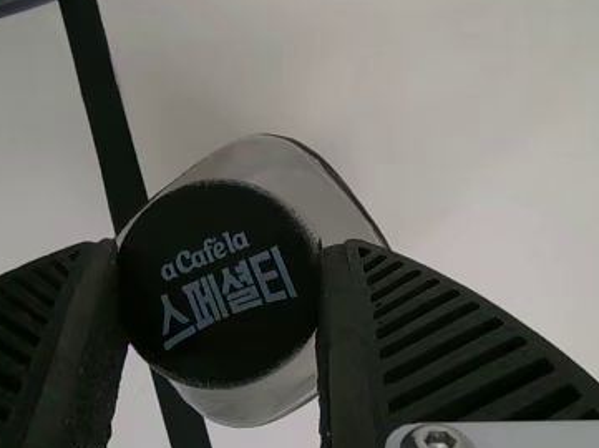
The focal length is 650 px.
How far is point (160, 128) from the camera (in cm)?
32.1
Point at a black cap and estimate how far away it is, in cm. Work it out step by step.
Pixel: (218, 258)
Edges: (219, 181), (219, 387)
Size in pixels = 387 - 181 = 206 px
Actual size ≈ 3.6 cm
Depth = focal length · actual size / size in pixels = 650 · 3.6 / 206 = 11.4 cm
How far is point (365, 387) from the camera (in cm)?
8.1
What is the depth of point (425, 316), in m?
0.095
